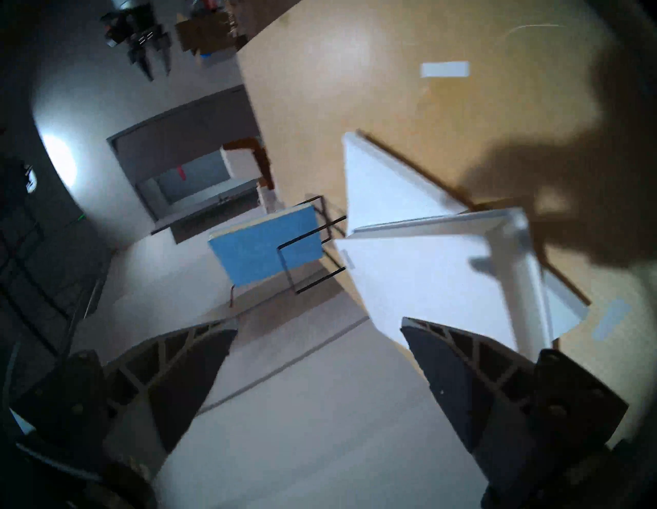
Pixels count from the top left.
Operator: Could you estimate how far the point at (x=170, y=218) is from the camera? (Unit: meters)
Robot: Looks like 3.51 meters.
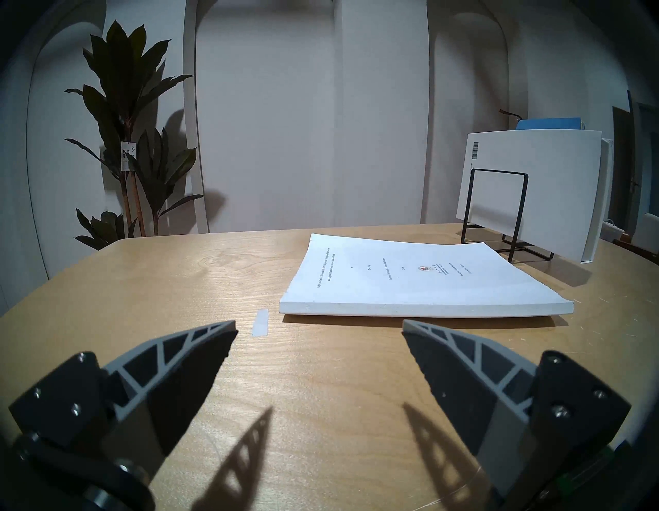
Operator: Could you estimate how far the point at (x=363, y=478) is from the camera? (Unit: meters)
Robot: Looks like 0.11 meters.
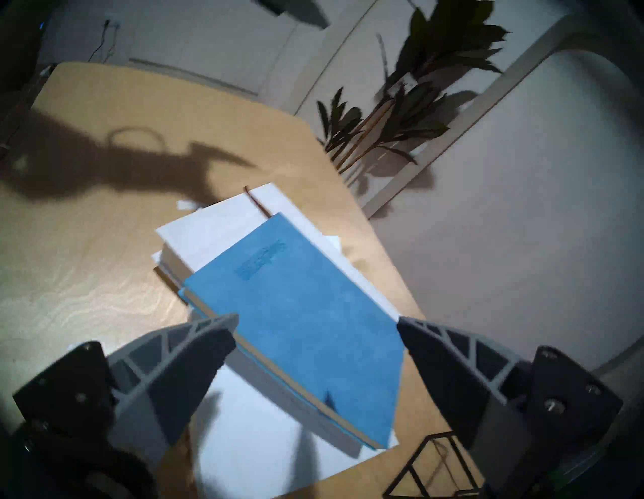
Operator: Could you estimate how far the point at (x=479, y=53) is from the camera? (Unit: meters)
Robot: Looks like 0.96 meters.
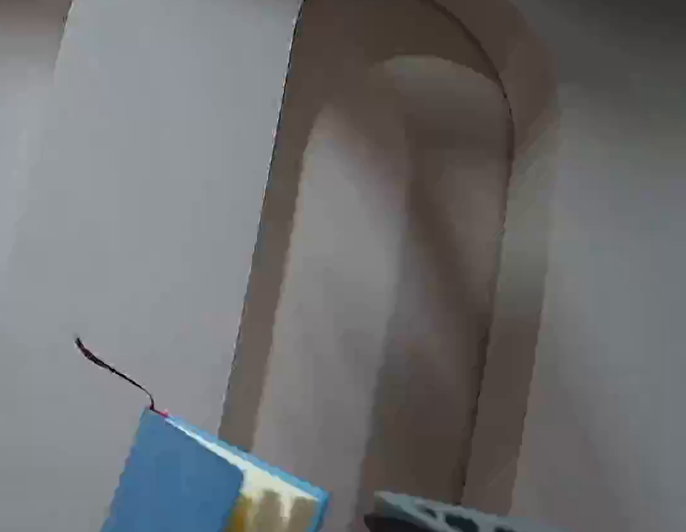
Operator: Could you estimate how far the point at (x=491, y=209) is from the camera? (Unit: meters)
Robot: Looks like 1.91 meters.
